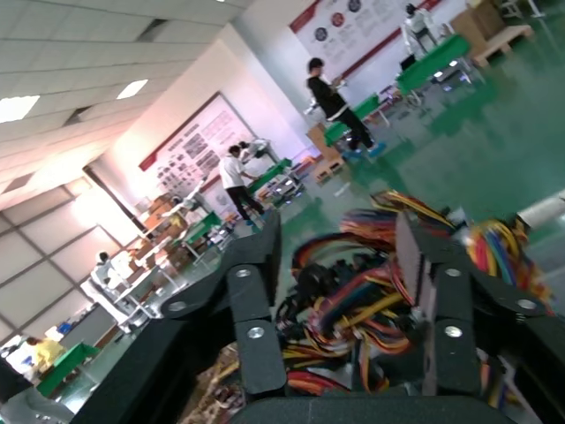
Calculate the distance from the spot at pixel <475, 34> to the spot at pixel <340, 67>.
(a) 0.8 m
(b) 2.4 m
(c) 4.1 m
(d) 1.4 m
b
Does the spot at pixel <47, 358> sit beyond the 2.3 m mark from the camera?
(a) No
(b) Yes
b
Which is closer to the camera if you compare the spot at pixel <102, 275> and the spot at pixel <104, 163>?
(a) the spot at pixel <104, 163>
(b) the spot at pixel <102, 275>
b
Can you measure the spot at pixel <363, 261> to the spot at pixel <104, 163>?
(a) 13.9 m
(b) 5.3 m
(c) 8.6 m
c
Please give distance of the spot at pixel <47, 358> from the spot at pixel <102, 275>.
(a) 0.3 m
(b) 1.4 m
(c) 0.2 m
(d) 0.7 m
b
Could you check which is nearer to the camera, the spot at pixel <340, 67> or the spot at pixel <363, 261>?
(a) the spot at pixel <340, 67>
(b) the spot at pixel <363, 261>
b
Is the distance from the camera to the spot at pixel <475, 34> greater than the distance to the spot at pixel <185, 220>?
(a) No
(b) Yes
a
